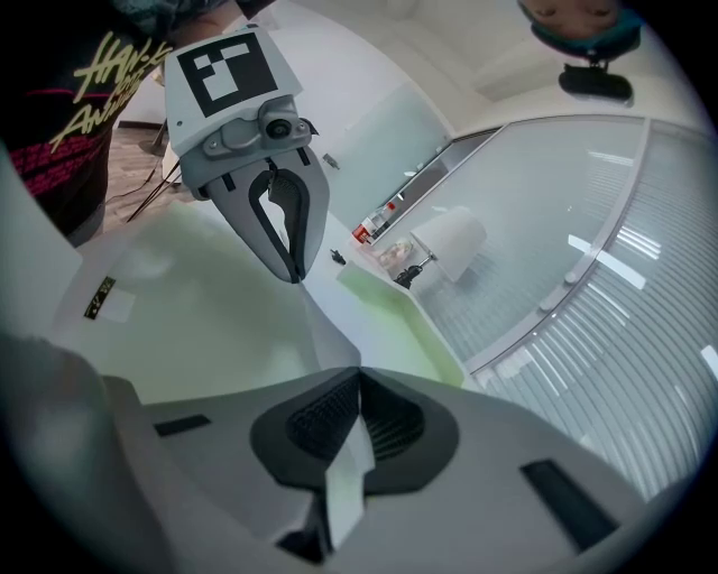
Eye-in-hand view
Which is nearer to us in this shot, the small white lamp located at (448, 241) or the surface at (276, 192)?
the surface at (276, 192)
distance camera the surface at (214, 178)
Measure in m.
0.085 meters
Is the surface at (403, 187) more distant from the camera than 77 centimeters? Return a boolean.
true
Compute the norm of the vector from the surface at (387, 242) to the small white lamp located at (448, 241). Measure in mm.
691 millimeters
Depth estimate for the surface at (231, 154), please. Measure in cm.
8.2 centimeters
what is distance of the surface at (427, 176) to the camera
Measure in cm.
153.7 centimeters
